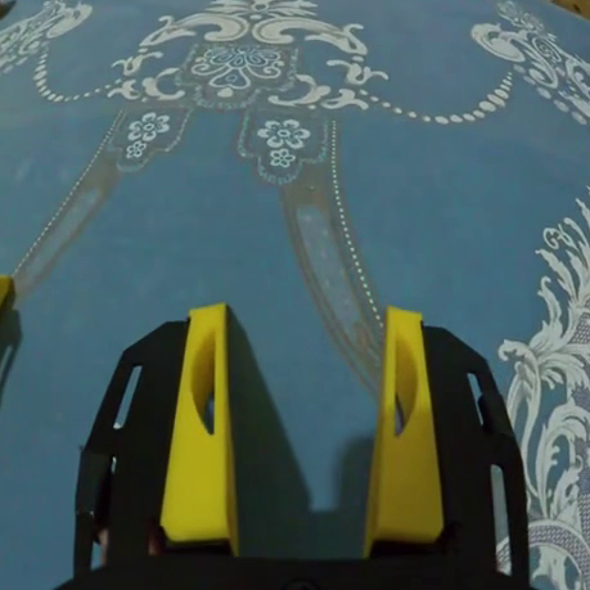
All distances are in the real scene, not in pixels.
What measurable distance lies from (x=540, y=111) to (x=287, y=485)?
2.139 feet

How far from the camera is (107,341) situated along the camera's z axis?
0.307 metres

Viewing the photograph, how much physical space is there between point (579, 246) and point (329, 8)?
2.039 feet

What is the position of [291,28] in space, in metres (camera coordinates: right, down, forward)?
(-0.010, -0.473, 0.548)

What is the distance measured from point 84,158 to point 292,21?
445 mm

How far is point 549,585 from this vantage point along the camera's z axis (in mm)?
206

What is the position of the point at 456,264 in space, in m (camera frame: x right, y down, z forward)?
(0.164, -0.033, 0.344)

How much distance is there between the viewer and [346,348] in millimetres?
306

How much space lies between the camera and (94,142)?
16.76 inches

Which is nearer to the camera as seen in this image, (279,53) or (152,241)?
(152,241)

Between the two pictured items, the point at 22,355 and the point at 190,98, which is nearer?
the point at 22,355

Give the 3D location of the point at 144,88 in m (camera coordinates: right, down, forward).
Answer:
(-0.228, -0.315, 0.475)

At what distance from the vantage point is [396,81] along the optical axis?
480 mm

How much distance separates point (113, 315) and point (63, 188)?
20.7 centimetres

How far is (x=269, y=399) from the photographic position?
288 mm

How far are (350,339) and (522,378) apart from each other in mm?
172

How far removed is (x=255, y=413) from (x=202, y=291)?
12.2 centimetres

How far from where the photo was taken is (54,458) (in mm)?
259

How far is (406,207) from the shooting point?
14.69 inches

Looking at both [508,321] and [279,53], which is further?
[279,53]

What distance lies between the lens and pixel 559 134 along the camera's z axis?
0.450 metres
